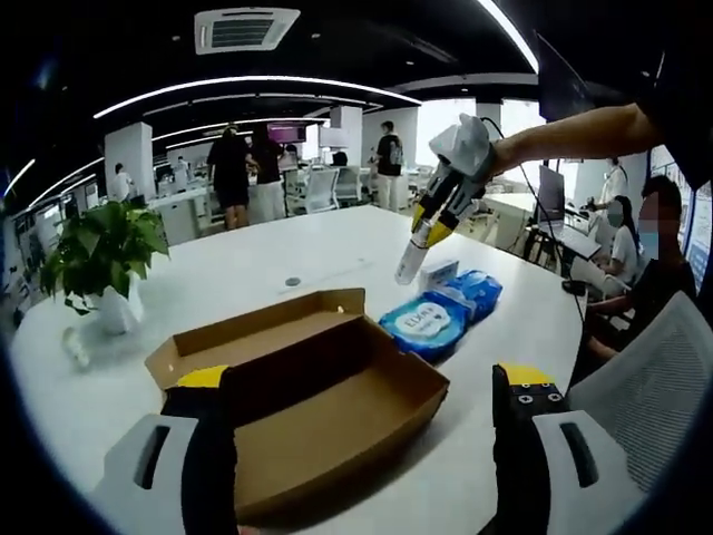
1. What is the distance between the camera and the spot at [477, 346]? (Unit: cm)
approximately 37.2 centimetres
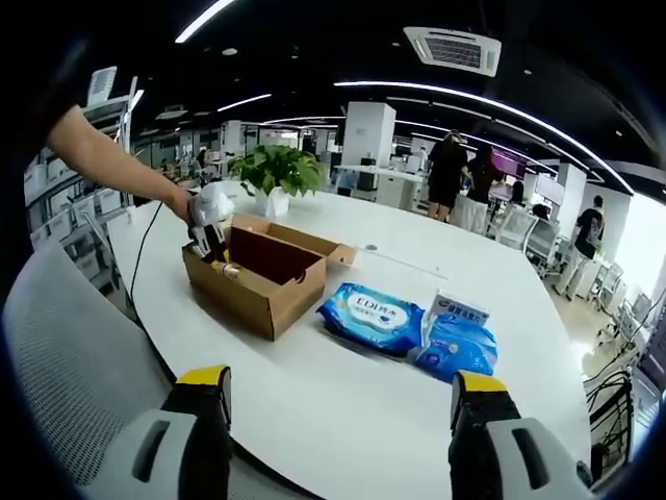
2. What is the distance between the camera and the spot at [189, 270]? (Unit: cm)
approximately 40.0 centimetres
